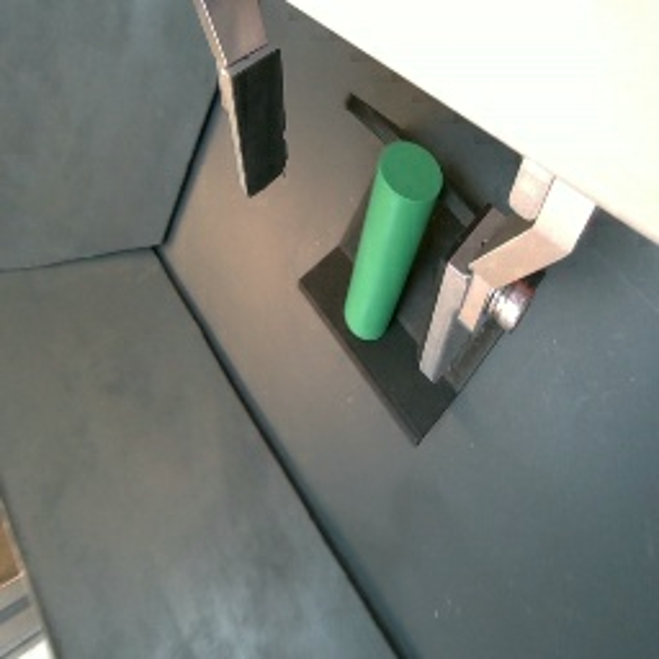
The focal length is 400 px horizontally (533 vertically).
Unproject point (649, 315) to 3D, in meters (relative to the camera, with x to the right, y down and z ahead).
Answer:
(0.176, -0.006, 0.214)

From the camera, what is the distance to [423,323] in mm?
276

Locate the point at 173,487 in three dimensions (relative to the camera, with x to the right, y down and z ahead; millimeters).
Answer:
(-129, 104, 349)

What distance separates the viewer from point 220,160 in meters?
0.38

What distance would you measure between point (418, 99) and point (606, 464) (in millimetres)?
206

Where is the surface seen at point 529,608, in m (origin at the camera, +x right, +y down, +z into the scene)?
(0.135, 0.137, 0.260)

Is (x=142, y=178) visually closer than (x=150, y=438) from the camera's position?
No

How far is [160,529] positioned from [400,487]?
0.20 meters

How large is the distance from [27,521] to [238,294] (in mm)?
232

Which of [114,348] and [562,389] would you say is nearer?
[562,389]

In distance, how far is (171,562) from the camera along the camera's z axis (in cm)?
32.9

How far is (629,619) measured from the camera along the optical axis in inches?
9.07

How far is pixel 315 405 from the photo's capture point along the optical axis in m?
0.34

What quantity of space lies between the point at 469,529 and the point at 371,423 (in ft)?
0.29

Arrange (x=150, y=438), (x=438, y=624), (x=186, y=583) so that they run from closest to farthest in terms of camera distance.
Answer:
1. (x=438, y=624)
2. (x=186, y=583)
3. (x=150, y=438)

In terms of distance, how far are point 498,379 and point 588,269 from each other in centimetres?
7.1

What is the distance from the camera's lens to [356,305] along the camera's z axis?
258 mm

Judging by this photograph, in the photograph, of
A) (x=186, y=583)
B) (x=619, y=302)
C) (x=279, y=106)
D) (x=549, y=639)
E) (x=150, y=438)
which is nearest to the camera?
(x=279, y=106)

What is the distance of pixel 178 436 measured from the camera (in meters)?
0.36

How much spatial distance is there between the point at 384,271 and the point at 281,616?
22.3 cm

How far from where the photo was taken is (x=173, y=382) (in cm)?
38.3

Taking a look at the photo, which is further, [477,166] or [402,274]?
[477,166]

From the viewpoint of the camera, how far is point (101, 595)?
1.056 ft
